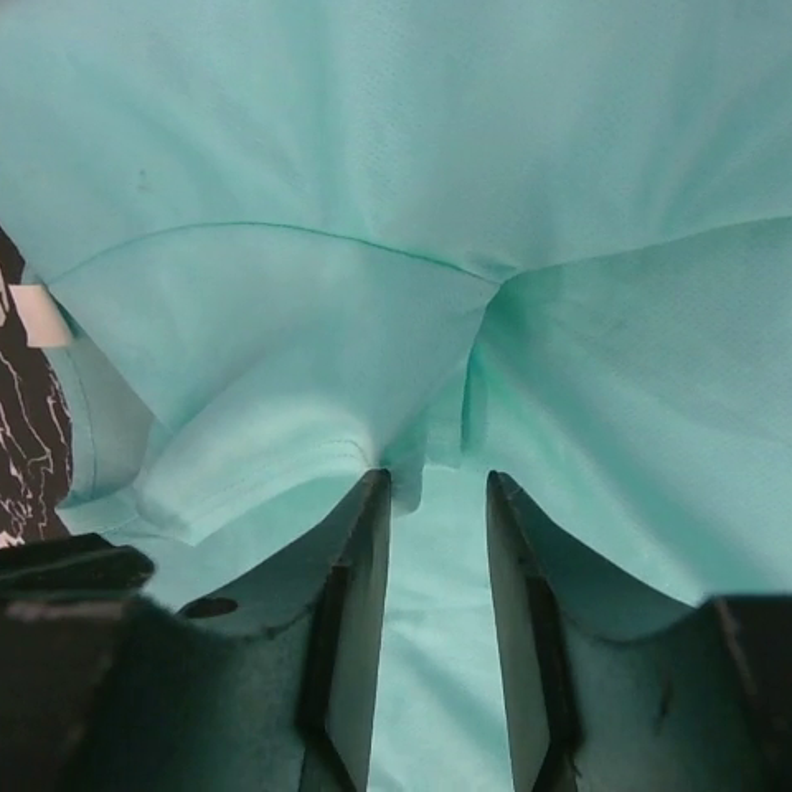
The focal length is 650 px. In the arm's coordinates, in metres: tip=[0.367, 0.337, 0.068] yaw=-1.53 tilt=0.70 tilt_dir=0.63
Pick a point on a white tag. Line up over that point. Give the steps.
White tag: pixel (47, 329)
Where the gripper would land: (512, 420)
Offset right in the picture ~ -0.183 m
Offset up in the picture ~ 0.018 m
Picture right, in the arm's axes = (cos(yaw), sin(yaw)) = (cos(-1.53), sin(-1.53)) = (0.041, -0.999)
Picture up, in the arm's axes = (-sin(yaw), cos(yaw)) = (0.999, 0.041)
Move = offset right * picture right + offset up * picture up = -0.183 * (0.041, -0.999) + 0.018 * (0.999, 0.041) = (0.010, 0.184) m
Target = tip + move = (0.367, 0.337) + (0.010, 0.184) = (0.377, 0.521) m
Length of the move = sqrt(0.010**2 + 0.184**2) = 0.184 m
Lined up before moving (within 0.02 m)? 0.184 >= 0.02, so no
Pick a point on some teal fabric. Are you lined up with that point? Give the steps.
Teal fabric: pixel (622, 254)
Where the gripper would land: (512, 420)
Offset right in the picture ~ 0.029 m
Offset up in the picture ~ 0.050 m
Picture right, in the arm's axes = (cos(yaw), sin(yaw)) = (cos(-1.53), sin(-1.53)) = (0.041, -0.999)
Picture up, in the arm's axes = (-sin(yaw), cos(yaw)) = (0.999, 0.041)
Move = offset right * picture right + offset up * picture up = 0.029 * (0.041, -0.999) + 0.050 * (0.999, 0.041) = (0.051, -0.027) m
Target = tip + move = (0.367, 0.337) + (0.051, -0.027) = (0.418, 0.310) m
Length of the move = sqrt(0.051**2 + (-0.027)**2) = 0.058 m
Lined up (within 0.02 m)? 0.058 >= 0.02, so no
